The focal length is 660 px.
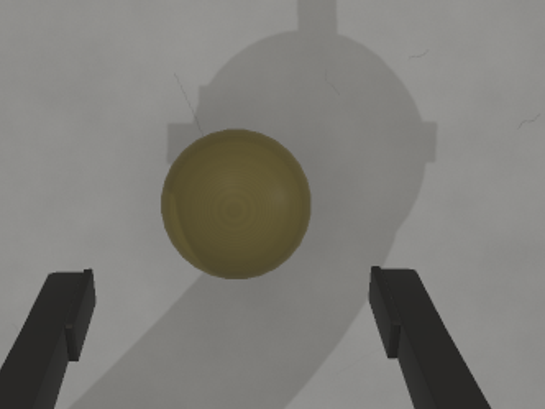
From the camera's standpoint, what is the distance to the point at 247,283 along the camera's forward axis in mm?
330

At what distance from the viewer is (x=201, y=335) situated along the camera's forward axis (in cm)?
33.1

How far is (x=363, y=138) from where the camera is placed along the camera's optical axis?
0.326 meters

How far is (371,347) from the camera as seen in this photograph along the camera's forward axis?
1.097 feet

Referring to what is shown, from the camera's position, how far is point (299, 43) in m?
0.321

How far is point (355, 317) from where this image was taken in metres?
0.333

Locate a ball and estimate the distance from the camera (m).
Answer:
[235,204], 0.259 m

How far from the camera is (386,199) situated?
32.9cm

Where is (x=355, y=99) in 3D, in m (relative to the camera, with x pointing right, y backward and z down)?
(0.041, -0.324, -0.052)

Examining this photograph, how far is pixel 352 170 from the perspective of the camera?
32.7cm
